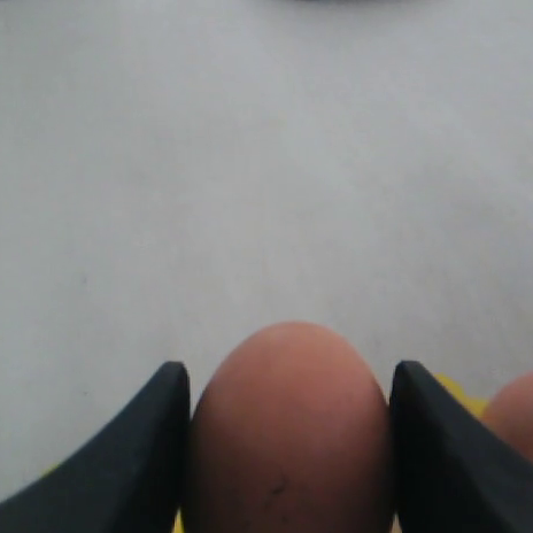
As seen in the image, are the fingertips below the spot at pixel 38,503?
nope
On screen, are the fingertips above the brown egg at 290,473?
yep
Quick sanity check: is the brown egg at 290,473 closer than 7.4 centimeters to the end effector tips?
yep
